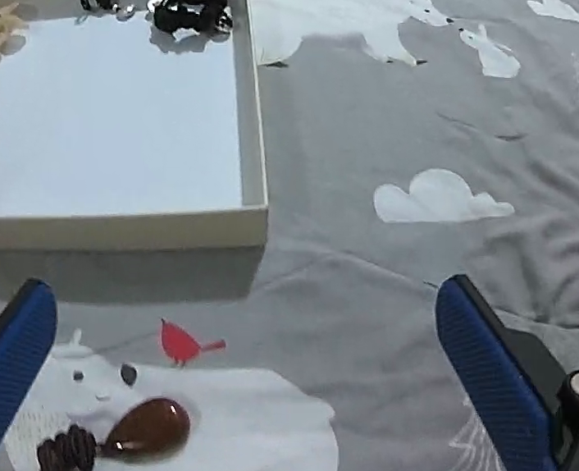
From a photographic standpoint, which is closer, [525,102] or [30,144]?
[30,144]

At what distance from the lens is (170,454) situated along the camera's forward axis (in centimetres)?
19.9

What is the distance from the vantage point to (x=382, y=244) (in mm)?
260

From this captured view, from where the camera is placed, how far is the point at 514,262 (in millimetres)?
255

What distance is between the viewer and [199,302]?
238 mm

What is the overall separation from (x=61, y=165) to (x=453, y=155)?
235 mm

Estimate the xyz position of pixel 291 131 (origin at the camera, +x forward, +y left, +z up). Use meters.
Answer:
(0.298, -0.001, 0.062)

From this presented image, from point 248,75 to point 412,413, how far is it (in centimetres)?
21.7

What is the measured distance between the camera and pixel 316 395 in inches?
8.55

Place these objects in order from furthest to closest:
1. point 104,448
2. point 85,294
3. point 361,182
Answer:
point 361,182
point 85,294
point 104,448

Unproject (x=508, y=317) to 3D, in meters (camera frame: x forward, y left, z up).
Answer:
(0.239, -0.111, -0.045)

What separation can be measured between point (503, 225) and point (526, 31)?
0.200 metres

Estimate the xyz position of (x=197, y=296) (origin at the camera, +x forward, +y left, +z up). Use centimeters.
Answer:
(23.9, 4.4, -3.0)

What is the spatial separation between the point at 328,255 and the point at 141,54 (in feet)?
0.649

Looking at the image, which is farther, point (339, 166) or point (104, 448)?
point (339, 166)

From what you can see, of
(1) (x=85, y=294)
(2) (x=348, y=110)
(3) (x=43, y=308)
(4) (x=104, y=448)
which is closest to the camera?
(3) (x=43, y=308)

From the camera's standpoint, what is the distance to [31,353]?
99 mm

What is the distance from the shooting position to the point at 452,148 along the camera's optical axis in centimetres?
29.6

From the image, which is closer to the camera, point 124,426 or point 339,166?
point 124,426

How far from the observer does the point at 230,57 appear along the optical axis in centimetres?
32.9

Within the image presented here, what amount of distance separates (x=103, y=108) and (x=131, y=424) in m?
0.198

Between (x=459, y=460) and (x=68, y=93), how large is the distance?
0.314 m

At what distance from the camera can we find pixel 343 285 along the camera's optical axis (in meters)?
0.246
